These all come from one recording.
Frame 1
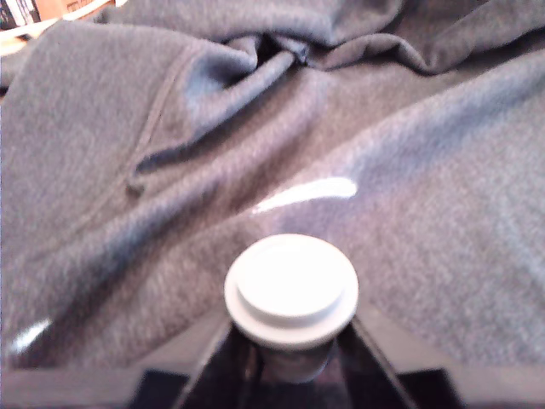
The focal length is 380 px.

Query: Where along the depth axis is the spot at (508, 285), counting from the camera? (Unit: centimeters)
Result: Close to 15.4 centimeters.
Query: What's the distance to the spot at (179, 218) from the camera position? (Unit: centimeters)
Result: 16.0 centimeters, roughly.
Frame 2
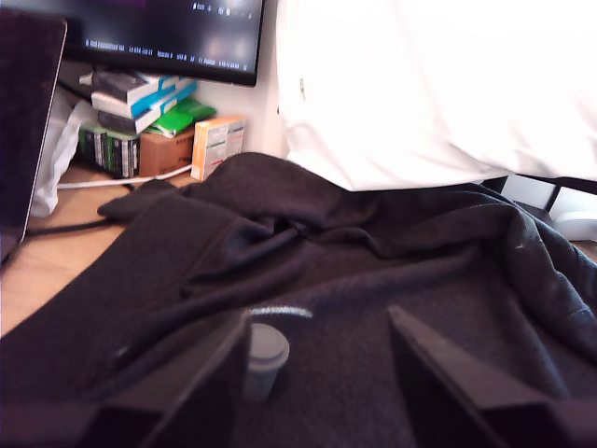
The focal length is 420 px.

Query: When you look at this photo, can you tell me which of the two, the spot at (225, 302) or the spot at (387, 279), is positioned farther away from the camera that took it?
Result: Farther: the spot at (387, 279)
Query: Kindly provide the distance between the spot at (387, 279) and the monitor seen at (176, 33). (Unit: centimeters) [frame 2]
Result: Around 38.1 centimeters, point to point.
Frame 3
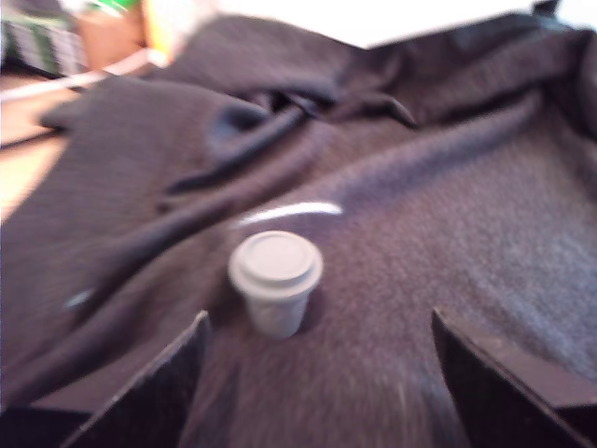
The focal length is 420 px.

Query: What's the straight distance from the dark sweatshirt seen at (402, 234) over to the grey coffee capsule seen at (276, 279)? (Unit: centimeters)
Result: It's about 11.1 centimeters.
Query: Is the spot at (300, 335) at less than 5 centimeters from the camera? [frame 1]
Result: Nope.
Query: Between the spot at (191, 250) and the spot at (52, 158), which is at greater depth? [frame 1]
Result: The spot at (52, 158) lies farther out.
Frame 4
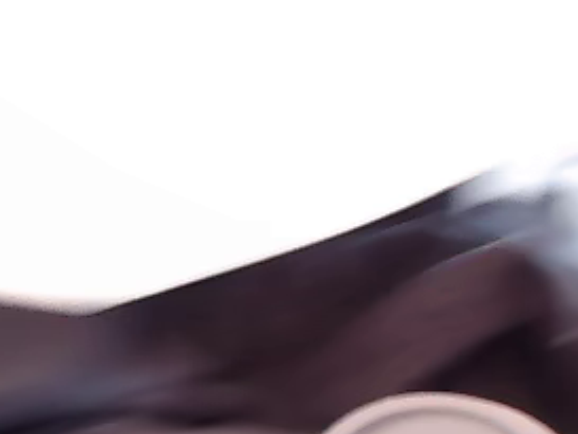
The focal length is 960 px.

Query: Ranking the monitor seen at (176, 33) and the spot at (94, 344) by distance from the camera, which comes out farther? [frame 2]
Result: The monitor seen at (176, 33) is farther.
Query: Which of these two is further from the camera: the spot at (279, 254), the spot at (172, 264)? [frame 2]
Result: The spot at (279, 254) is further.
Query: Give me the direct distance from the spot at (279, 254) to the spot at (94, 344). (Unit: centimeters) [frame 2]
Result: I get 17.7 centimeters.
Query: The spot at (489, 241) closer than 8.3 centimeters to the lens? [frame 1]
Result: Nope.
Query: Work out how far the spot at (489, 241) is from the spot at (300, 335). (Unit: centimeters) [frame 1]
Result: It's about 12.2 centimeters.
